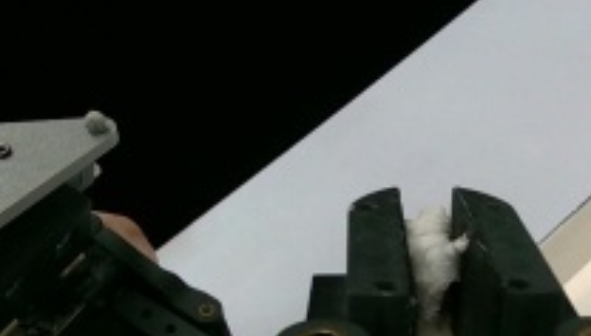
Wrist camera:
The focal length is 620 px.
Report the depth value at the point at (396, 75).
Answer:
0.527 meters
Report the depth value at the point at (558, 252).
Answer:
0.225 meters
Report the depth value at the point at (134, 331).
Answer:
0.199 meters
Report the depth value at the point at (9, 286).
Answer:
0.170 meters
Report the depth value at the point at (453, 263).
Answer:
0.098 meters
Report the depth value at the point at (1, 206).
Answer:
0.158 meters
